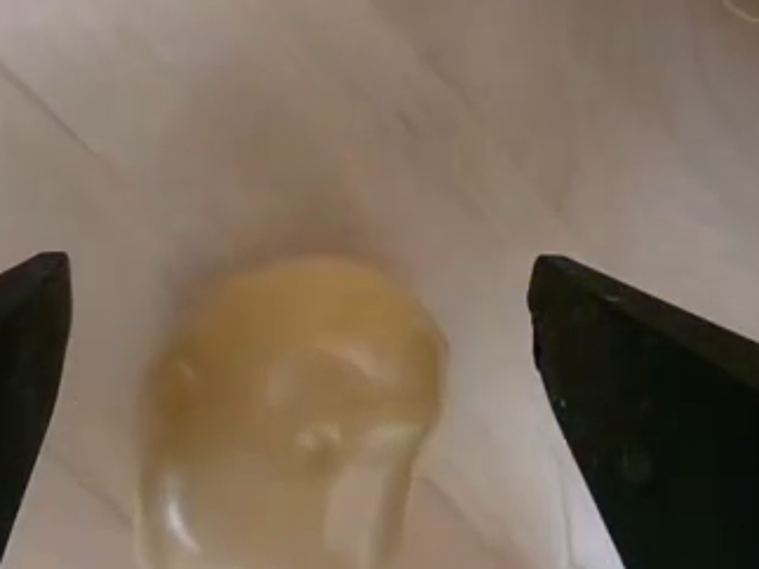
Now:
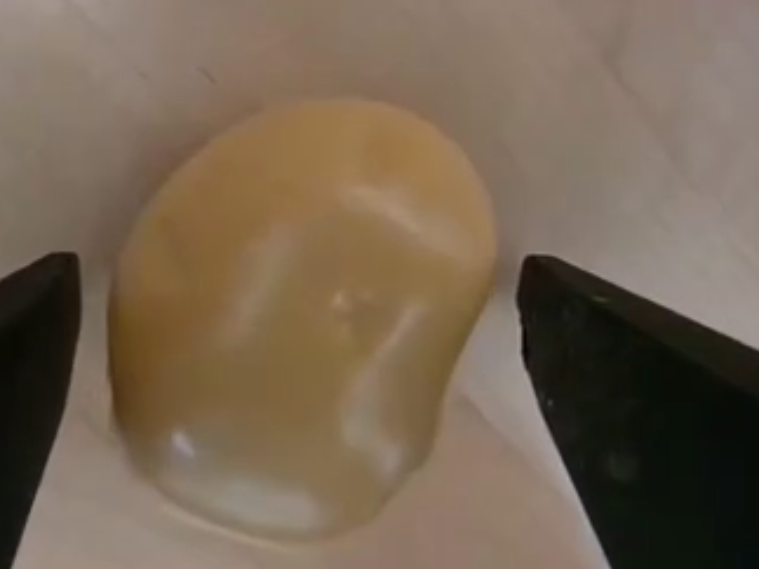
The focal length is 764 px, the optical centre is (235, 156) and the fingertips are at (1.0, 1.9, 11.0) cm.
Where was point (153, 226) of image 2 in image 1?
[171, 362]
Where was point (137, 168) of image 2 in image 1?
[159, 301]
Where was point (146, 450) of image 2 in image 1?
[152, 537]
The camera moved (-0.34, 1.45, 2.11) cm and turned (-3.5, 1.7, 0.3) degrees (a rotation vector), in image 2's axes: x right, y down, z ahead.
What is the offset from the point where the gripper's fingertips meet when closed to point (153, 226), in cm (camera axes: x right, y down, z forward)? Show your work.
Same point in image 1: (171, 362)
Lens distortion: small
With the camera's turn undone = (171, 362) rotated by (3.5, -1.7, -0.3) degrees = (150, 314)
Parallax in y = 314 - 226 = 88 px
Pixels from centre = 314 - 156 = 158 px
Depth = (focal length * move down - pixels from centre * move ahead) / parallax = (764 * 1.45 - 158 * 2.11) / 88 = (1107.8 - 333.38) / 88 = 774.42 / 88 = 8.8 cm
Right of the camera = (x - centre x) * depth / focal length = (153 - 235) * 8.8 / 764 = -0.9 cm
Down from the camera = (y - centre y) * depth / focal length = (226 - 156) * 8.8 / 764 = 0.8 cm
From the fingertips = (right, down, depth) - fingertips = (-0.9, 0.8, 8.8) - (1.0, 1.9, 11.0) = (-1.9, -1.1, -2.2) cm
Would closing now pinch that exact spot? maybe
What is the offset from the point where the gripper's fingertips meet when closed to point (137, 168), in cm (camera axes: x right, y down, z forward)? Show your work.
Same point in image 1: (159, 301)
Lens distortion: small
With the camera's turn undone = (159, 301) rotated by (3.5, -1.7, -0.3) degrees = (138, 254)
Parallax in y = 254 - 168 = 86 px
Pixels from centre = 254 - 156 = 98 px
Depth = (focal length * move down - pixels from centre * move ahead) / parallax = (764 * 1.45 - 98 * 2.11) / 86 = (1107.8 - 206.78) / 86 = 901.02 / 86 = 10.5 cm
Right of the camera = (x - centre x) * depth / focal length = (137 - 235) * 10.5 / 764 = -1.3 cm
Down from the camera = (y - centre y) * depth / focal length = (168 - 156) * 10.5 / 764 = 0.2 cm
From the fingertips = (right, down, depth) - fingertips = (-1.3, 0.2, 10.5) - (1.0, 1.9, 11.0) = (-2.3, -1.7, -0.5) cm
Would closing now pinch that exact spot? no
